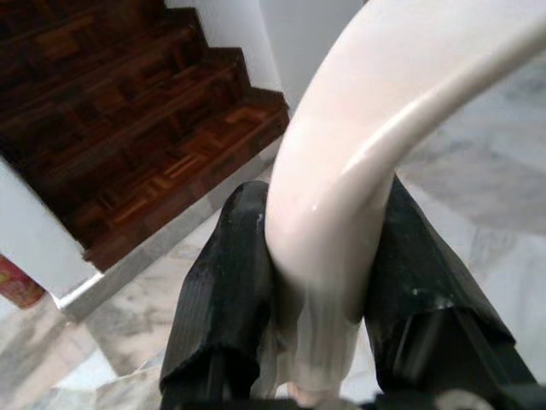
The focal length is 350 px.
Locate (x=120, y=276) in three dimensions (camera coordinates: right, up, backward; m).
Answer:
(-0.480, -0.242, -1.084)

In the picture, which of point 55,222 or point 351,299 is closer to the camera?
point 351,299

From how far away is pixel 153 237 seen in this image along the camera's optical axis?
44.20 inches

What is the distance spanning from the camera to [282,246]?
6.1cm

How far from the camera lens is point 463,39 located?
6.2cm

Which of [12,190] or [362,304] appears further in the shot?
[12,190]

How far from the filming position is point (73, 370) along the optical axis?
92.7 cm

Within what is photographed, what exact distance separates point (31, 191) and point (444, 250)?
3.407ft

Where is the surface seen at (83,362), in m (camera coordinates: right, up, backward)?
(-0.518, -0.445, -0.937)

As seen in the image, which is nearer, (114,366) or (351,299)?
(351,299)

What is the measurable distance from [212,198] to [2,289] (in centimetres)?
71.7

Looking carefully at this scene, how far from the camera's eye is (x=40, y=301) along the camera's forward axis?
116.2 cm

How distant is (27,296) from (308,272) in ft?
4.553

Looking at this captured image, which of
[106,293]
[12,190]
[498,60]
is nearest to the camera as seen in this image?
[498,60]

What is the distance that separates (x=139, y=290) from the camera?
1078mm

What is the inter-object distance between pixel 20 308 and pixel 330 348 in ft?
4.694

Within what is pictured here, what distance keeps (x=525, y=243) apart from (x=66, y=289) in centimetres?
125.5

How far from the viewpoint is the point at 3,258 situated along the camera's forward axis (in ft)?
3.504

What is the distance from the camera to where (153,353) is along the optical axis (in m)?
0.901

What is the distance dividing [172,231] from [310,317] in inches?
45.56

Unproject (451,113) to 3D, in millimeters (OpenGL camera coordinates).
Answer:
(35, 17, -67)

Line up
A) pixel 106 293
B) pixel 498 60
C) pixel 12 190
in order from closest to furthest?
pixel 498 60
pixel 12 190
pixel 106 293

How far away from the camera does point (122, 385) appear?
860 millimetres
